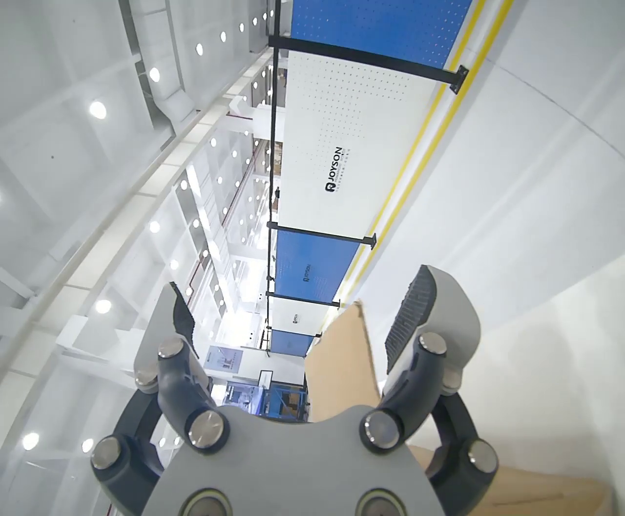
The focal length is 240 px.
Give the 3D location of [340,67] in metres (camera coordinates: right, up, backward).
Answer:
(0.186, 1.080, -1.282)

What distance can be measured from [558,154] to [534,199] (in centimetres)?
16.1

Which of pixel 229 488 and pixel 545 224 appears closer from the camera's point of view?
pixel 229 488

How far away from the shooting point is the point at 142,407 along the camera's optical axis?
7.1 cm

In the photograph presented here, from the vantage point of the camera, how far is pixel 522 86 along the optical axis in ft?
2.907

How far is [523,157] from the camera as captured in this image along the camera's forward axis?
87.0 centimetres

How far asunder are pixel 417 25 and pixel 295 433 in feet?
6.157

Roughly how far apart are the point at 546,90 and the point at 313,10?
1.210 metres

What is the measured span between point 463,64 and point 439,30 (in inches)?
9.27

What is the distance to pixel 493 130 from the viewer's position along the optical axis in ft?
3.436

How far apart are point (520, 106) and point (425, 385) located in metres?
1.367

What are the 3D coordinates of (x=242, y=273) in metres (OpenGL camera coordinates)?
(-1.734, -0.461, -6.283)

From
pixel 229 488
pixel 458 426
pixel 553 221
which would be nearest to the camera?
pixel 229 488

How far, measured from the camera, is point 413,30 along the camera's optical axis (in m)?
1.226

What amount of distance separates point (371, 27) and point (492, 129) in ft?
2.898

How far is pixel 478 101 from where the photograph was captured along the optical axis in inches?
45.86

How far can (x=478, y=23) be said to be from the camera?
1.143 m

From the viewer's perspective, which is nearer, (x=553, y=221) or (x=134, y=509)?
(x=134, y=509)

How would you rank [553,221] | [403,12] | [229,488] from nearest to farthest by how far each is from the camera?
[229,488], [553,221], [403,12]

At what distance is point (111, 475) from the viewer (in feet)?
0.179

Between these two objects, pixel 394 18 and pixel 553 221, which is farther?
pixel 394 18

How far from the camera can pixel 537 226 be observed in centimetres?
76.6

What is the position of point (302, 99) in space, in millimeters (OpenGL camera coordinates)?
(-34, 954, -1395)
